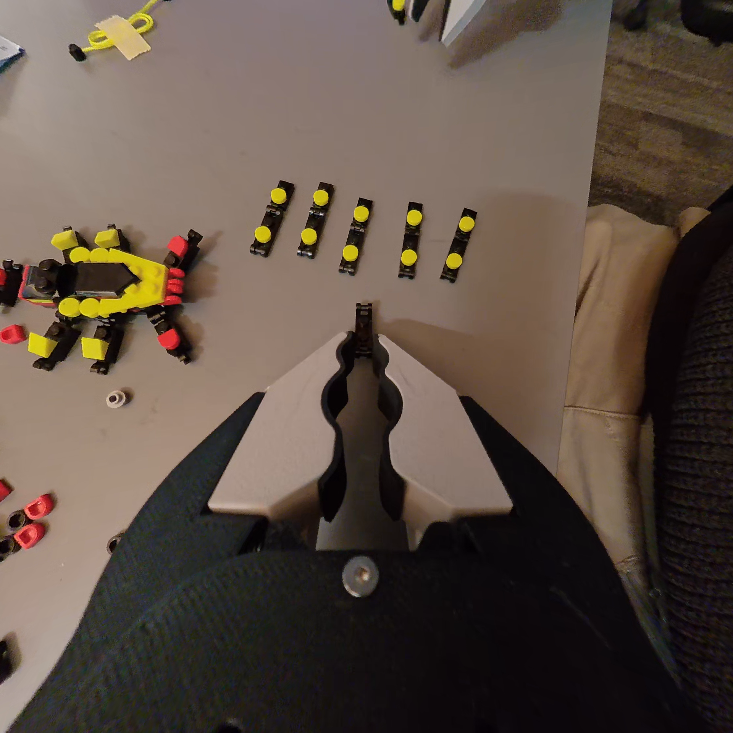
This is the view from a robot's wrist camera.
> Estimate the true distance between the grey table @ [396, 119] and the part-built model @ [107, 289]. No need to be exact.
18 centimeters
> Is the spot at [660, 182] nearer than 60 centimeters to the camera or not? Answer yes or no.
No
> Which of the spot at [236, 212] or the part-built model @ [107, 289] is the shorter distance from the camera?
The part-built model @ [107, 289]
